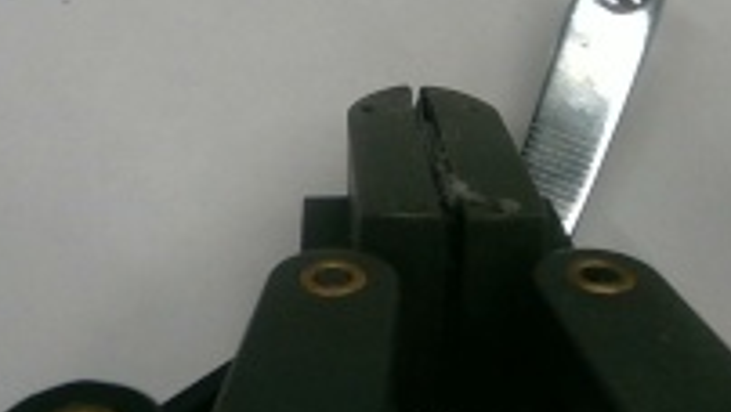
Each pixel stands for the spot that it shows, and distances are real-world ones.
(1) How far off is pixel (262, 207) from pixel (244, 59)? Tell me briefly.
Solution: Straight line: 2.6 centimeters.
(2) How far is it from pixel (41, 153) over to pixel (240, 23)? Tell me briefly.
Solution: 3.7 centimeters
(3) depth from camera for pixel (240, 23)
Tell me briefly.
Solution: Somewhere near 12.6 centimeters.
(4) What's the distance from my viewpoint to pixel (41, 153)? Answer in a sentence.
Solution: That's 11.7 centimeters.
